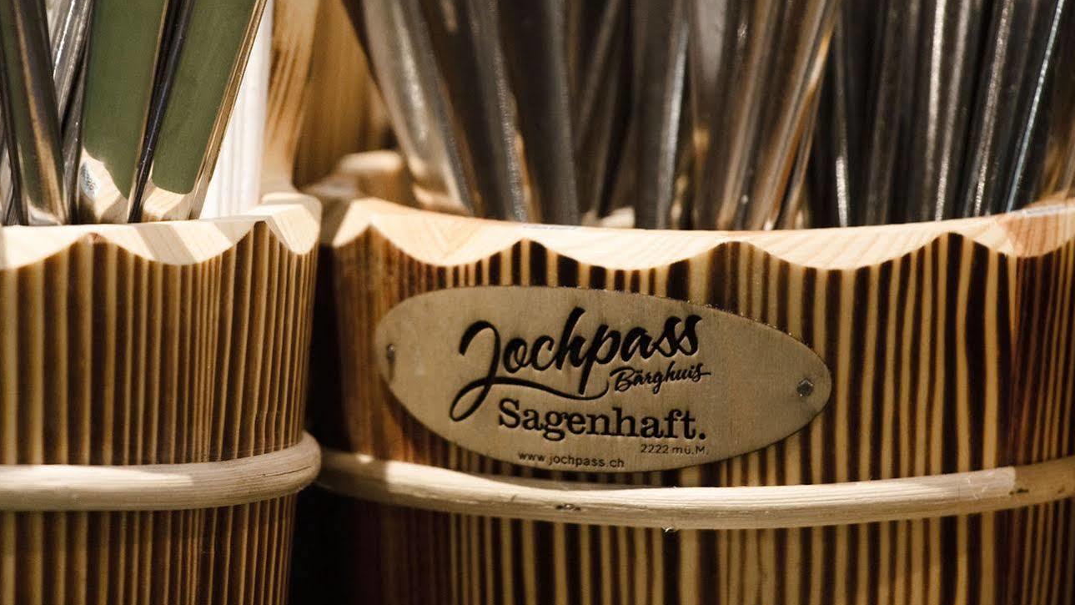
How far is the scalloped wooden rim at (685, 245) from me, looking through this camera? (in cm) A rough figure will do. 37
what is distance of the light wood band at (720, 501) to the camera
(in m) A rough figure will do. 0.36
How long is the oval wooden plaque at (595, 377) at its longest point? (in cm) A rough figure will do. 9
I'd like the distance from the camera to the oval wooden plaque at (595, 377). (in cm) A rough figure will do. 37
